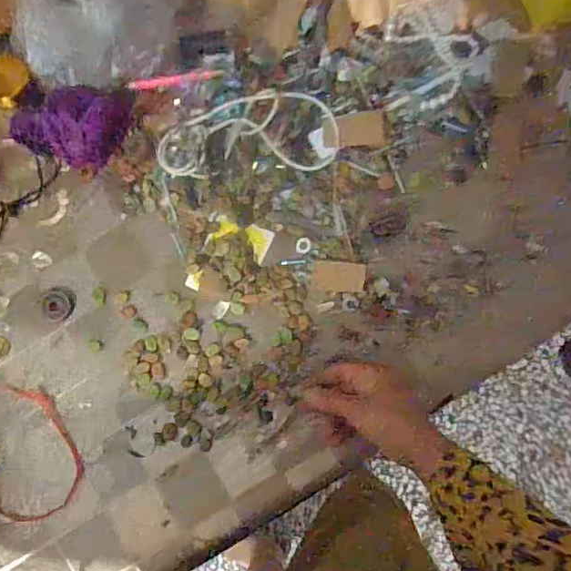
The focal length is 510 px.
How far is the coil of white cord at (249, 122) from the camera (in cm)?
51.4
